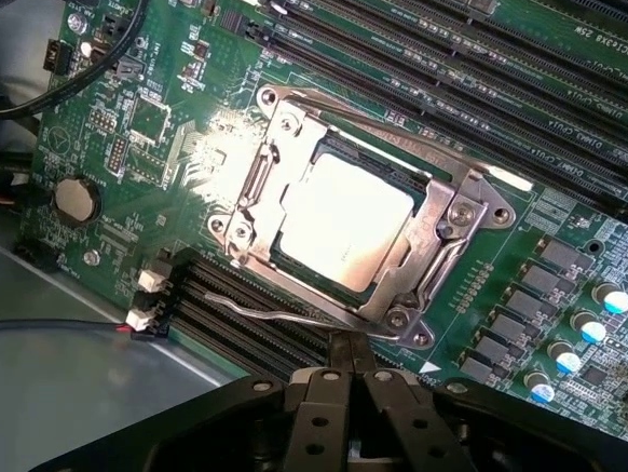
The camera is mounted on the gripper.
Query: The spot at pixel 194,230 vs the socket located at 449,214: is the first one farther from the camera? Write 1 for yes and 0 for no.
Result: 1
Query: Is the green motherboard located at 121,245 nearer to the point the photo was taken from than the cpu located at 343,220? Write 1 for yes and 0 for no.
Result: 0
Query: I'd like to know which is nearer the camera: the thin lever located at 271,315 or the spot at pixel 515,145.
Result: It looks like the spot at pixel 515,145 is nearer.
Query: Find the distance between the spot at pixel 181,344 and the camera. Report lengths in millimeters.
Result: 195 mm, roughly.
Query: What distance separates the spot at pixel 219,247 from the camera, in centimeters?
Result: Its depth is about 18.0 cm.
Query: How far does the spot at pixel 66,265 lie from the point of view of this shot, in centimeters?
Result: Estimated at 20.7 cm.
